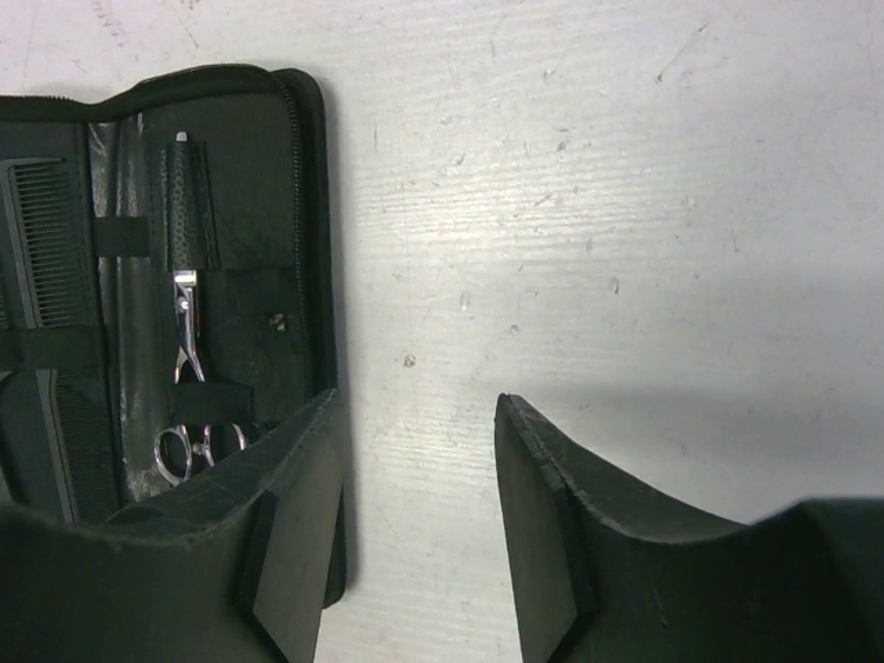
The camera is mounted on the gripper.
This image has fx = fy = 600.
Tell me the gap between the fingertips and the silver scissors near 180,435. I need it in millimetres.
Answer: 156mm
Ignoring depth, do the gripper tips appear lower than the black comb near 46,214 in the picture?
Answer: yes
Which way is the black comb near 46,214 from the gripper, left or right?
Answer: left
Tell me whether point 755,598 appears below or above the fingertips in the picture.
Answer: below
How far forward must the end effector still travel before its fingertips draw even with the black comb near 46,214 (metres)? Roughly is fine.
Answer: 0.13m
